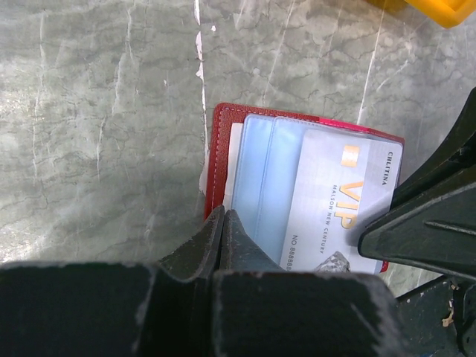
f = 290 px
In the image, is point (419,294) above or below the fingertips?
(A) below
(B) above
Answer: (A) below
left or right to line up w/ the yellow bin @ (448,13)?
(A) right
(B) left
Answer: (A) right
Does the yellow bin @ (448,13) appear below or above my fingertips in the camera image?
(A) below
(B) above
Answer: (B) above
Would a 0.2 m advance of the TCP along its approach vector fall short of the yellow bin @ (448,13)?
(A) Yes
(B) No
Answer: (B) No
